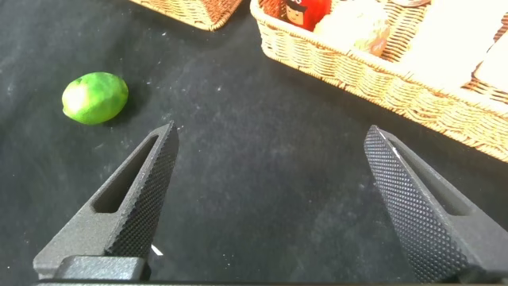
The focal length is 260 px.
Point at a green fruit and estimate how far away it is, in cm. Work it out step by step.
Position in the image: (94, 98)
Endpoints: (95, 72), (95, 123)
Apparent span = 123 - 72 = 51 px
Actual span ≈ 6.7 cm
Depth = focal length · actual span / apparent span = 260 · 6.7 / 51 = 34.2 cm
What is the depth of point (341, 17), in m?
0.261
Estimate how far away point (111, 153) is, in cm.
35.0
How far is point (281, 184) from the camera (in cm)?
27.9
